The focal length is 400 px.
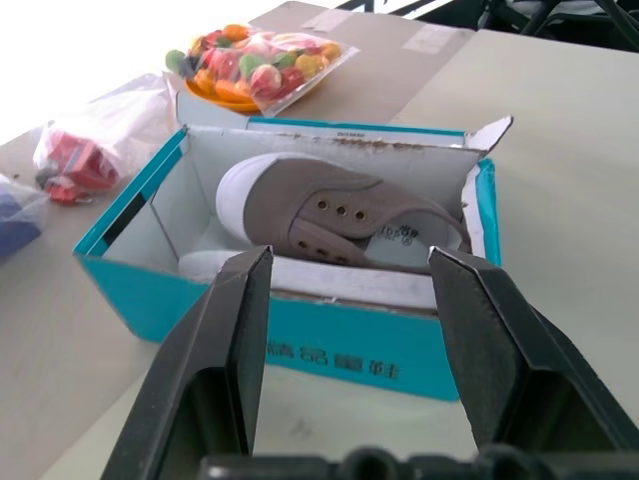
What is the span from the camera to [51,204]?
0.390 metres

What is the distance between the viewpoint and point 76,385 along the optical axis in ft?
0.848

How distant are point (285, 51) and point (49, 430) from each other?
17.53 inches

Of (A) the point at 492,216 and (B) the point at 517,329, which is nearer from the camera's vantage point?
(B) the point at 517,329

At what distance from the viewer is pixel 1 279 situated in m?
0.331

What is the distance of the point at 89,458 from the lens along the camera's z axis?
0.226 meters

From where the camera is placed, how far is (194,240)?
31.8 centimetres

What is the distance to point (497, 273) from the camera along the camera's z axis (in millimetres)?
76

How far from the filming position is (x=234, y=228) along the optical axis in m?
0.262

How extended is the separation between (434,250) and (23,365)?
302 millimetres

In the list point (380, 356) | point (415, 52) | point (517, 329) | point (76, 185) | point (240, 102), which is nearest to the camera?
point (517, 329)

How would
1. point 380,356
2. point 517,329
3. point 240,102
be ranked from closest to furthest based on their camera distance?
point 517,329 < point 380,356 < point 240,102

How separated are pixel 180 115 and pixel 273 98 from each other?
0.573ft

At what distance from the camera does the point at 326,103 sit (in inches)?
19.51

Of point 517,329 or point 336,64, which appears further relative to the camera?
point 336,64

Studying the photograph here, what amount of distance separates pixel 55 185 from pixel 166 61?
0.806ft

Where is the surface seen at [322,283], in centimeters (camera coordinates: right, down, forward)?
(0.2, 2.5, 23.1)

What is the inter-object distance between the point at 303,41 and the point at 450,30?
0.998 ft

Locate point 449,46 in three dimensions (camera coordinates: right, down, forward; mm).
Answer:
(205, -307, 614)

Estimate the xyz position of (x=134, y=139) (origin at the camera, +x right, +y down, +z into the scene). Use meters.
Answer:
(-0.175, -0.097, 0.371)

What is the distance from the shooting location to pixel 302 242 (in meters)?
0.248

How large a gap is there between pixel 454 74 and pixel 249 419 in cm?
58.4

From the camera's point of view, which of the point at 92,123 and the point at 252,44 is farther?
the point at 252,44
